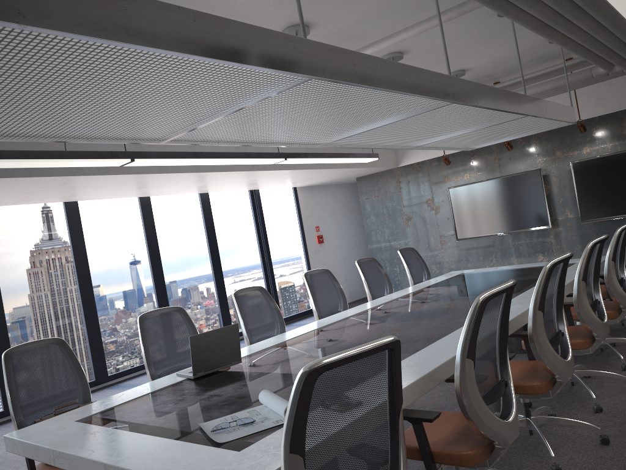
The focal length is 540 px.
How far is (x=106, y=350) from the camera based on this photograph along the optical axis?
7.50m

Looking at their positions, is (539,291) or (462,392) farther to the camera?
(539,291)

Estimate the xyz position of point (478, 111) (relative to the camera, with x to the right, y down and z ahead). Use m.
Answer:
(1.40, -1.04, 4.57)

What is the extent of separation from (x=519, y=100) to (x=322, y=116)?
228cm

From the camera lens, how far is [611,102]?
7900 millimetres

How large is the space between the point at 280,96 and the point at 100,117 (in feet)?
3.15

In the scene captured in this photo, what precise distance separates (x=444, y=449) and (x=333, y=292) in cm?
340

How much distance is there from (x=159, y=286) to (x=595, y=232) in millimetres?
6681

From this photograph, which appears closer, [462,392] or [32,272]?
[462,392]

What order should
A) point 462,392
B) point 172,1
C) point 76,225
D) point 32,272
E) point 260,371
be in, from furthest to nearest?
point 76,225 > point 32,272 > point 172,1 > point 260,371 > point 462,392

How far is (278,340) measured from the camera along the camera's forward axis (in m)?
4.32

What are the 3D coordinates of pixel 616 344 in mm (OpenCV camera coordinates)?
(2897, 1041, 5174)

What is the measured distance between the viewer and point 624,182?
7.80 meters

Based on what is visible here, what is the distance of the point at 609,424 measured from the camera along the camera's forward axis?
3.47 metres

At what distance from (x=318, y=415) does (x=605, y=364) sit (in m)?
3.89

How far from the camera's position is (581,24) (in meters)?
4.31

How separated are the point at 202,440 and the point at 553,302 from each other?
2331 millimetres

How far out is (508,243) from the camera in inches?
358

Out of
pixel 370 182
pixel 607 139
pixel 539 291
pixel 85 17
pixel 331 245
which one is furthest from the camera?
pixel 331 245

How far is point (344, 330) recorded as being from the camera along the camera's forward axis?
428 centimetres

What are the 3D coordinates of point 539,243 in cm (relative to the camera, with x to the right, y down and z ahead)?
(366, 14, 877)

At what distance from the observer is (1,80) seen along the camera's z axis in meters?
2.09

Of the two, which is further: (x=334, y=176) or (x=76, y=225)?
(x=334, y=176)
